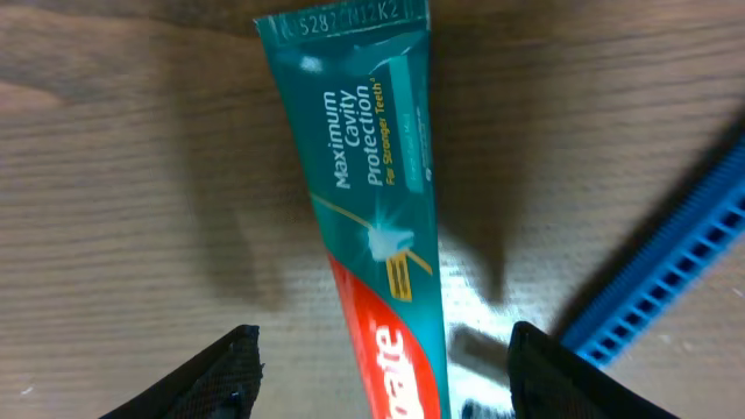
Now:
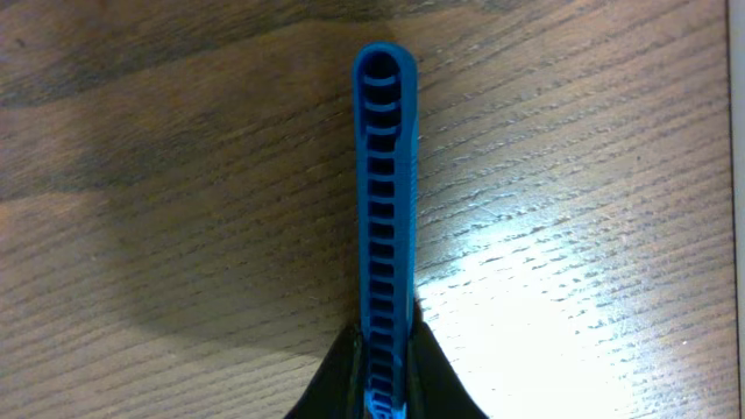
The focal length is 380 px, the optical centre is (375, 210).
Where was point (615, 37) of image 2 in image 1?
out of view
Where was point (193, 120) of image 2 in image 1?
[491, 17]
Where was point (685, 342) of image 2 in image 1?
out of view
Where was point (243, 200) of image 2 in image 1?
[496, 110]
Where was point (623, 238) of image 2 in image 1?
out of view
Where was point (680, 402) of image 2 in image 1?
out of view
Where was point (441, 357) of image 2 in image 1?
on the gripper
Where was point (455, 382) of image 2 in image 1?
on the gripper
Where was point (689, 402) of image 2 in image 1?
out of view
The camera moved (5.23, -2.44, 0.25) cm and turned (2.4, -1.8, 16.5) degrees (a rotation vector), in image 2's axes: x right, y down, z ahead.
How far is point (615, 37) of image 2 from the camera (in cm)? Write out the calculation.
Match in image 1: out of view, so can't triangulate
Estimated depth ≈ 7.5 cm
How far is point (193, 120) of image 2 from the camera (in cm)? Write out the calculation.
Match in image 1: (491, 17)
Lens distortion: small
With the camera's turn undone = (491, 17) rotated by (-2.4, 1.8, -16.5) degrees = (445, 9)
Disparity in x = 445 - 193 = 252 px
Pixels from centre = 445 - 375 = 70 px
Depth = (focal length × move right - pixels from centre × move ahead) / disparity = (380 × 5.23 - 70 × 0.25) / 252 = (1987.4 - 17.5) / 252 = 1969.9 / 252 = 7.8 cm
